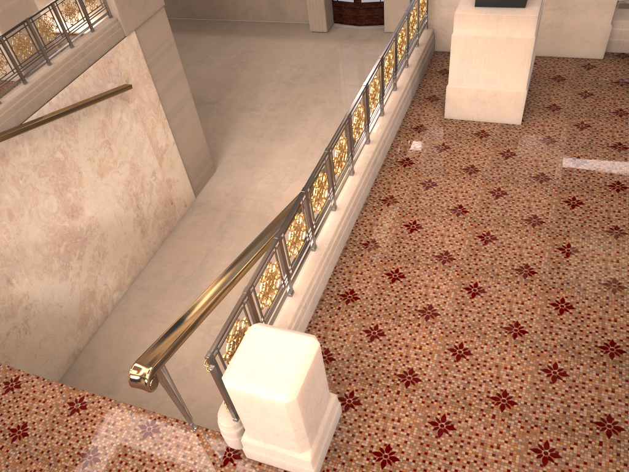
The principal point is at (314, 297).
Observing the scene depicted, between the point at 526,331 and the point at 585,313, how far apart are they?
42 cm

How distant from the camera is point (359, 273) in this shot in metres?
4.01

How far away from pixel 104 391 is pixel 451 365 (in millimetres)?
5383

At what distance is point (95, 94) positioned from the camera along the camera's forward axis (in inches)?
279

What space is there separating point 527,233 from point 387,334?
140cm

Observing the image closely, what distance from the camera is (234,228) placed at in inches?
358

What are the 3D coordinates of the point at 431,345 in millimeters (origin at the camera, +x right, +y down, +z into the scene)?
(761, 309, 3518)

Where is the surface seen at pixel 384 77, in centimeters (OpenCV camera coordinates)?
(60, -191, 469)

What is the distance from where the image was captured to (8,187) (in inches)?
241

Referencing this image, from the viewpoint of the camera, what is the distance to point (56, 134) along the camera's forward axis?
6.62m

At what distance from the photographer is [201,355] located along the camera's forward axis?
24.4ft

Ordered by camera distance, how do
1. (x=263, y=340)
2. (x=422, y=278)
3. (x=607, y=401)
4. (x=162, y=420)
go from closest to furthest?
(x=263, y=340), (x=607, y=401), (x=162, y=420), (x=422, y=278)

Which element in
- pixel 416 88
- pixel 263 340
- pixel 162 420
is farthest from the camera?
pixel 416 88

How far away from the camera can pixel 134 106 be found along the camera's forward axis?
307 inches

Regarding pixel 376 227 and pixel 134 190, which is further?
pixel 134 190

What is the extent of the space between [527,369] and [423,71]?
3724 mm

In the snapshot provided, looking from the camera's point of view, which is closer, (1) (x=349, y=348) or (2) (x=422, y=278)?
(1) (x=349, y=348)

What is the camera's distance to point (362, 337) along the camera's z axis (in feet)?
11.9

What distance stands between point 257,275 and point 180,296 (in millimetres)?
5469

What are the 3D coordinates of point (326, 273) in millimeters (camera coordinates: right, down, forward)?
(87, -177, 3925)

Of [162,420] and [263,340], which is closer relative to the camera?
[263,340]

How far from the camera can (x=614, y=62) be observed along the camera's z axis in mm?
5466

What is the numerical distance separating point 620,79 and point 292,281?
4.07 m
